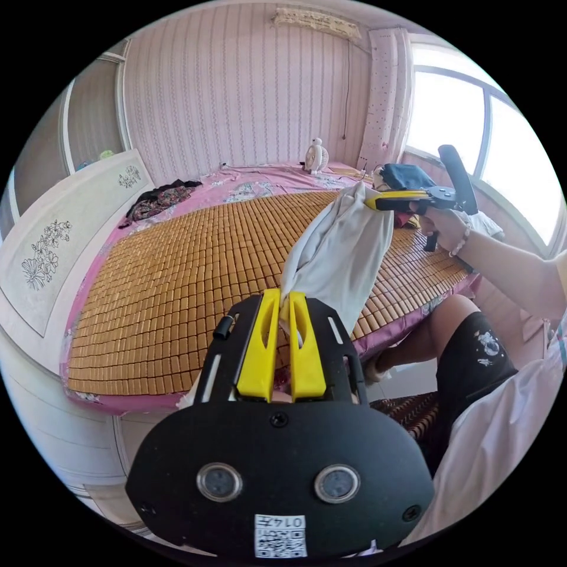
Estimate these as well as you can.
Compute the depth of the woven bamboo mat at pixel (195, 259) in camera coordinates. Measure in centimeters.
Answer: 55.9 cm
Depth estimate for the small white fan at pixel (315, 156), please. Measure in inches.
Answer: 45.7 in
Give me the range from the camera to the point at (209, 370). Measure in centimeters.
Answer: 6.5 cm
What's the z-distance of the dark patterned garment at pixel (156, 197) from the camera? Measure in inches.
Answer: 37.5 in
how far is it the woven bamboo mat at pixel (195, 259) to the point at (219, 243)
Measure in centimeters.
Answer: 11.7 cm
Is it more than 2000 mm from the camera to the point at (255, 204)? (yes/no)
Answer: No
